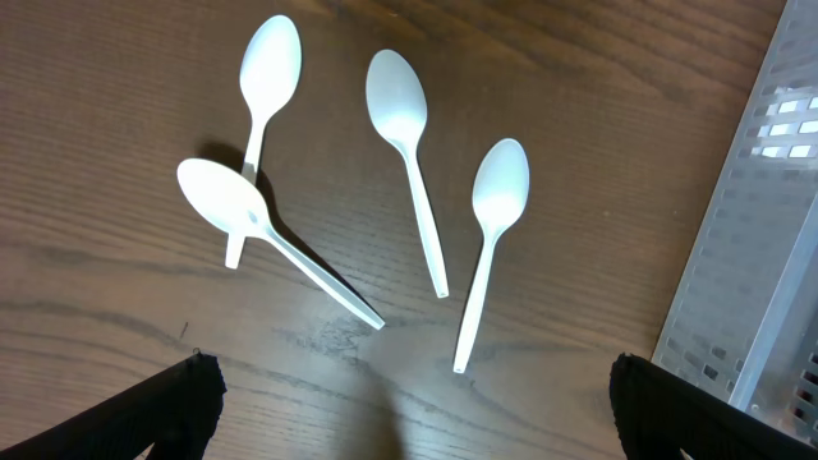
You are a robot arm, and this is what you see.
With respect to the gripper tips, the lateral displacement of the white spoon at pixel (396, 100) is 0.9 centimeters left.
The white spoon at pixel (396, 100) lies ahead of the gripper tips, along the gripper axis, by 20.5 centimeters.
